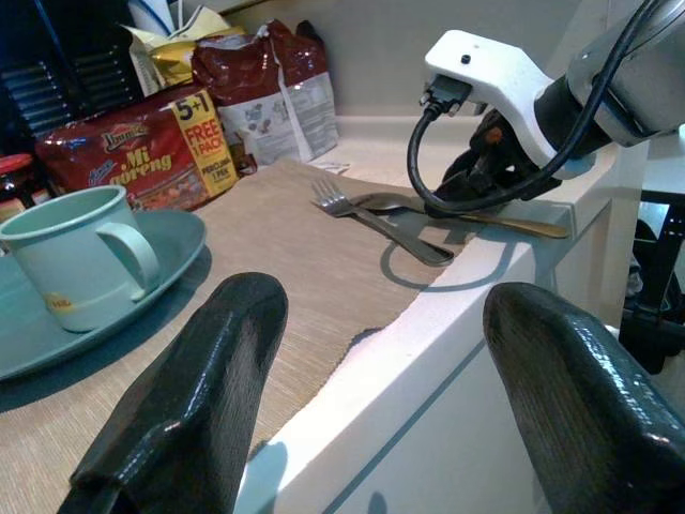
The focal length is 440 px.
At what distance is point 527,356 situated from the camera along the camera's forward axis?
0.271ft

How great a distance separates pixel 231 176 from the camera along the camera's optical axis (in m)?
0.534

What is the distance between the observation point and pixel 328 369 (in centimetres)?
23.4

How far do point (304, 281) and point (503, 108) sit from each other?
173 mm

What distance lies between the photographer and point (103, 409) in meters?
0.241

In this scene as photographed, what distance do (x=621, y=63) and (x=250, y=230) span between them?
0.316 meters

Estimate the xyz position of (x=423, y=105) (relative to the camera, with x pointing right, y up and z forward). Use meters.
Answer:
(0.047, 0.092, 0.260)

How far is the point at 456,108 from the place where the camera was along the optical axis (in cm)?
26.0

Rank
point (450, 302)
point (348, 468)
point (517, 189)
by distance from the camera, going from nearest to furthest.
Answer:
point (348, 468) < point (517, 189) < point (450, 302)

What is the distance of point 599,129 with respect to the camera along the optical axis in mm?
232

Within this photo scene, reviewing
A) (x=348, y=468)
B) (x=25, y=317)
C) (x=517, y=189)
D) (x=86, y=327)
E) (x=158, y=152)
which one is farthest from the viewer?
(x=158, y=152)

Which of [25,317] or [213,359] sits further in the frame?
[25,317]

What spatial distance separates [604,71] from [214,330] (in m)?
0.221

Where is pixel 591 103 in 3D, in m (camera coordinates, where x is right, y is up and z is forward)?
(0.120, 0.075, 0.209)

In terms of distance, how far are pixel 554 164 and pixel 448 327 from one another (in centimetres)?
10.4

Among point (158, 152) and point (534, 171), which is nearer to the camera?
point (534, 171)

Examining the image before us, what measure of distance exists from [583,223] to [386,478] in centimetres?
26.5

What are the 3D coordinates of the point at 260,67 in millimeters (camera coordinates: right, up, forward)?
(-101, 228, 518)

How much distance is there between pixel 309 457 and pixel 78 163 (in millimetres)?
385

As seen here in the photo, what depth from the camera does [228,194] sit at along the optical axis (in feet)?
1.705

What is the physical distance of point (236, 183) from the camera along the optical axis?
0.540 metres

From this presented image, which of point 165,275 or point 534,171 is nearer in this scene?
point 534,171

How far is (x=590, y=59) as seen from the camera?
220 mm
